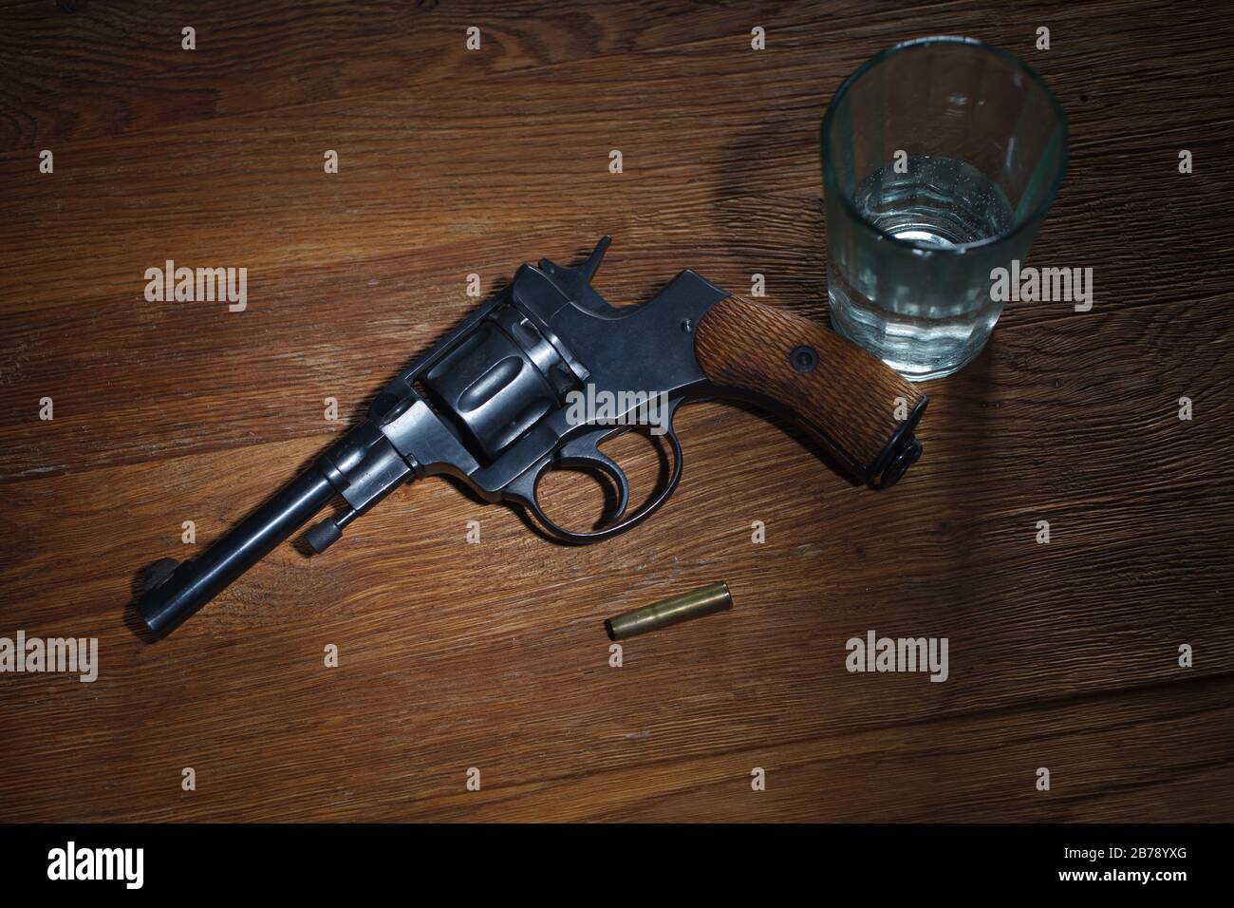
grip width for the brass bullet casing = 0.7 centimeters
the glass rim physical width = 6.9 centimeters
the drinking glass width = 6.4 centimeters
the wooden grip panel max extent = 6.6 centimeters
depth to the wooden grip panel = 51.7 centimeters
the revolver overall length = 22.2 centimeters
